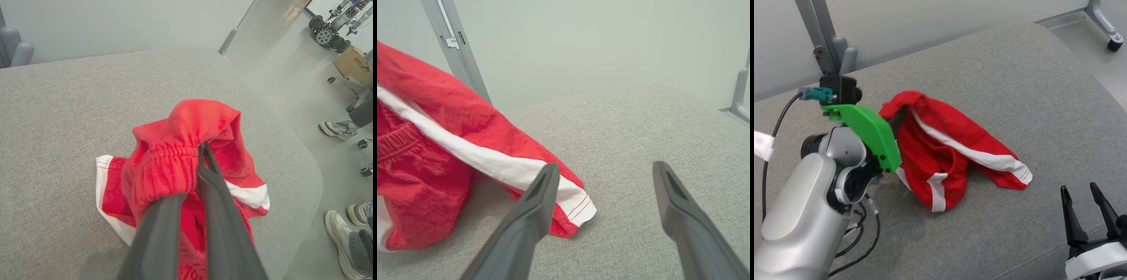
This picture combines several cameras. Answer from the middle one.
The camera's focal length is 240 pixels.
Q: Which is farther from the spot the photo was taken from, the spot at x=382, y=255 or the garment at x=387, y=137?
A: The spot at x=382, y=255
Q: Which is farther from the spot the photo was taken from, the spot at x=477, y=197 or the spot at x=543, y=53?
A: The spot at x=543, y=53
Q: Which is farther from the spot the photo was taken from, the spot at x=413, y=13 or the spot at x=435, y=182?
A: The spot at x=413, y=13
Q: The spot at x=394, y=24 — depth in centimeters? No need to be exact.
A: 70 centimeters
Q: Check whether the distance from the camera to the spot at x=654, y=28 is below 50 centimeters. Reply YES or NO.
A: NO
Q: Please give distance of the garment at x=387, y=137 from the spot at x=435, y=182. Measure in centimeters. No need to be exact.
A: 5 centimeters
